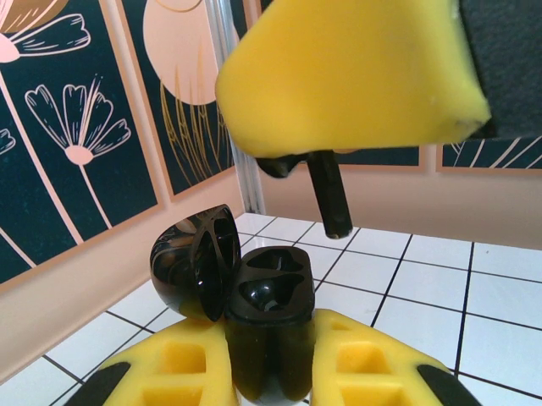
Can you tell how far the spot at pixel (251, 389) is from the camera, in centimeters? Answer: Approximately 7.2 centimeters.
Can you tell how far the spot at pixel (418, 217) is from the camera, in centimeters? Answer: Approximately 68.7 centimeters.
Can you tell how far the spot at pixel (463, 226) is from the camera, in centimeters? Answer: Approximately 64.4 centimeters.
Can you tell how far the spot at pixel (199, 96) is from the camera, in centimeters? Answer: Approximately 73.1 centimeters.
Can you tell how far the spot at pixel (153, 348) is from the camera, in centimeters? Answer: Approximately 6.7 centimeters.
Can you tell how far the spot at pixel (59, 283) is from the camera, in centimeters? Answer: Approximately 51.7 centimeters.
